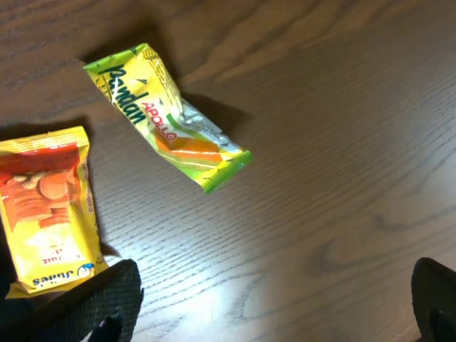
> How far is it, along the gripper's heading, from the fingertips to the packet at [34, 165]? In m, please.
0.111 m
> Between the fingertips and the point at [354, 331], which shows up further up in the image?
the fingertips
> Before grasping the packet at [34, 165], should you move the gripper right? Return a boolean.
false
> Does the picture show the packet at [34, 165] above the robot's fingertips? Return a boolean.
true
